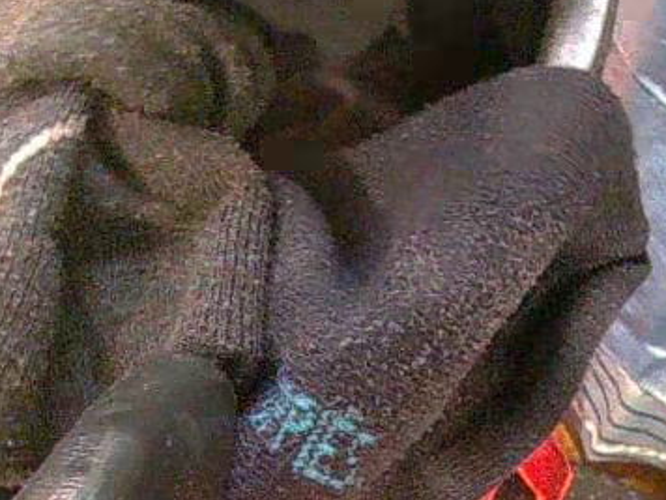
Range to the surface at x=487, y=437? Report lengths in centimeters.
The depth is 11.4 cm.

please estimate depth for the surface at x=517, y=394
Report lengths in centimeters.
Roughly 11.5 cm from the viewpoint.

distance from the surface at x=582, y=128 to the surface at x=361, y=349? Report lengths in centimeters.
Around 4.6 cm.

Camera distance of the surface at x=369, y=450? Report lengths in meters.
0.097 m.

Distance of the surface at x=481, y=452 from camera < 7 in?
yes

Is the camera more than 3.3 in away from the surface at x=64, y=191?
yes

